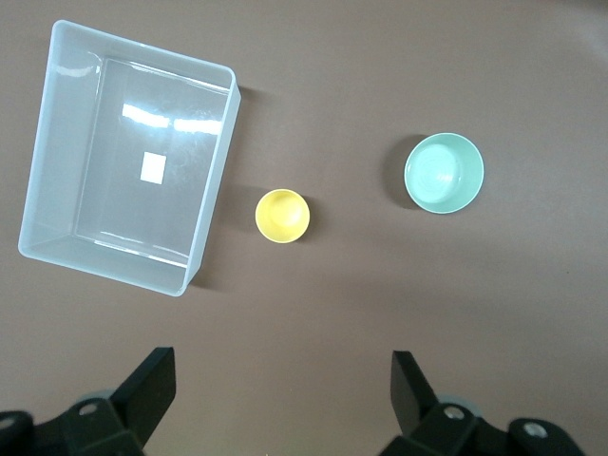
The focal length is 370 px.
| wrist cam up-down from the gripper's centerline to the yellow cup | 5.7 cm up |
| the yellow cup along-axis offset from fingertips | 44.1 cm |
| the yellow cup L-R distance from jaws | 3.2 cm left |
